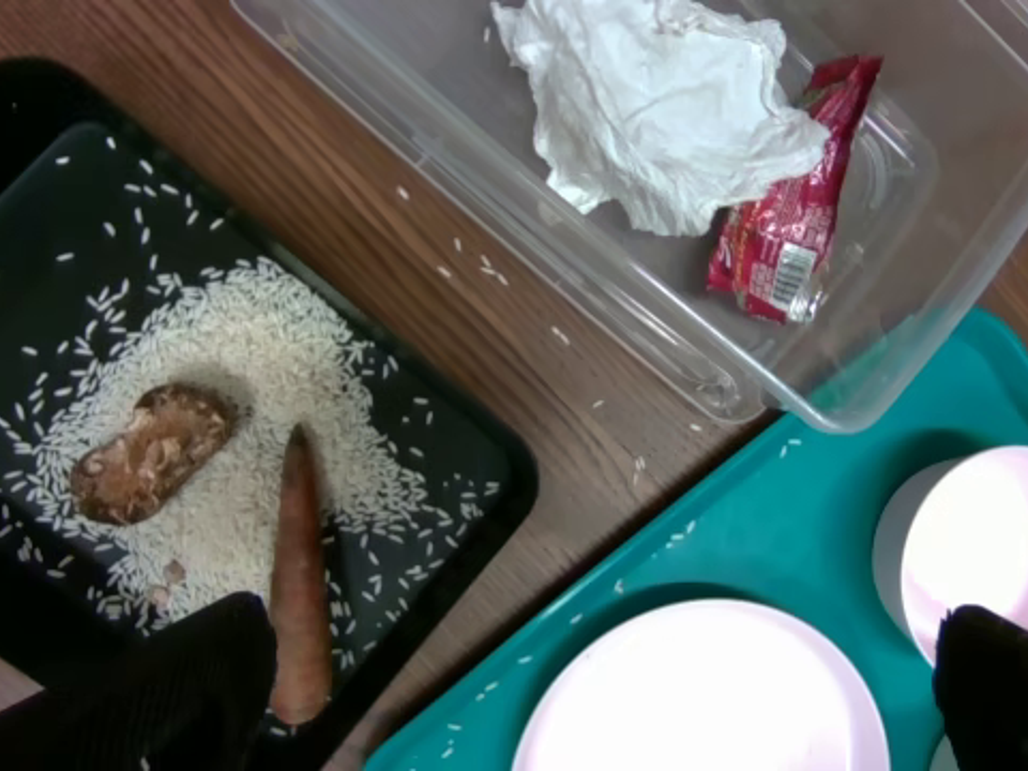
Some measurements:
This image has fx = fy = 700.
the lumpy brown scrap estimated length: 70 mm.
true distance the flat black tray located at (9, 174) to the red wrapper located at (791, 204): 343 mm.
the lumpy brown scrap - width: 33 mm.
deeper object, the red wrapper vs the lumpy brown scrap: The red wrapper.
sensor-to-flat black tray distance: 292 mm.
